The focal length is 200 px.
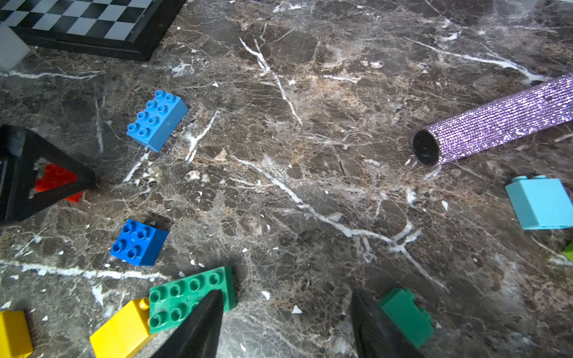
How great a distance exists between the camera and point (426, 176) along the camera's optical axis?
0.664 feet

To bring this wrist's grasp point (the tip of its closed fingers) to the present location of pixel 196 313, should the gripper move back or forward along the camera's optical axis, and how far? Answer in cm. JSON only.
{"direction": "back", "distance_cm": 1.9}

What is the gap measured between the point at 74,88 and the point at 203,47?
7.42 inches

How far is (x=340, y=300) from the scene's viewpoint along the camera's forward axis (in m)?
0.17

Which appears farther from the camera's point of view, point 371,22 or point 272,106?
point 371,22

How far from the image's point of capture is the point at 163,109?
0.741 feet

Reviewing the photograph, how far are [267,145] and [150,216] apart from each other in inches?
5.57

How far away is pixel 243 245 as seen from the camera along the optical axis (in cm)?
19.2

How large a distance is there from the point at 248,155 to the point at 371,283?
0.548 ft

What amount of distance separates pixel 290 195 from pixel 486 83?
262 mm

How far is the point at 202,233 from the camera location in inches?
7.84

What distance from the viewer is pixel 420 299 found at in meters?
0.17

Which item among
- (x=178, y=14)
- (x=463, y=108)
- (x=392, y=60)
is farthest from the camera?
(x=178, y=14)

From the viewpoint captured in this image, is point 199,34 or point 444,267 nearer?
point 444,267

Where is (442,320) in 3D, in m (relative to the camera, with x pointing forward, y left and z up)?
(0.160, -0.127, -0.102)

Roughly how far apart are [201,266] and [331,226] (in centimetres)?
12.7

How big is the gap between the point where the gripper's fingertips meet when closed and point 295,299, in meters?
0.09

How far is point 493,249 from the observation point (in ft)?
0.57

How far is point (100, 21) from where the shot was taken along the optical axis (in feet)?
0.94

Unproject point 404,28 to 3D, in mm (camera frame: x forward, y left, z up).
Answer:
(276, -168, 200)

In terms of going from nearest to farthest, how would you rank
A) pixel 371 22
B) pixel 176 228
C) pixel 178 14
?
pixel 176 228
pixel 371 22
pixel 178 14

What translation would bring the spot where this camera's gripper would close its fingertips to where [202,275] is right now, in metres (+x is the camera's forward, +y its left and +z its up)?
(0.073, 0.068, -0.021)

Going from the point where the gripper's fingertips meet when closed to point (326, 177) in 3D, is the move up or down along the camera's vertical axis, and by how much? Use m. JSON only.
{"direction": "up", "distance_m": 0.056}

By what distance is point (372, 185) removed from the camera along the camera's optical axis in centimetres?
20.3

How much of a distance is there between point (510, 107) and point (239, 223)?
26.5 centimetres

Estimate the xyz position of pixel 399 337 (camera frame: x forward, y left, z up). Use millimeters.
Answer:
(65, -37, -46)

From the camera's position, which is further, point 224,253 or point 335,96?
point 335,96
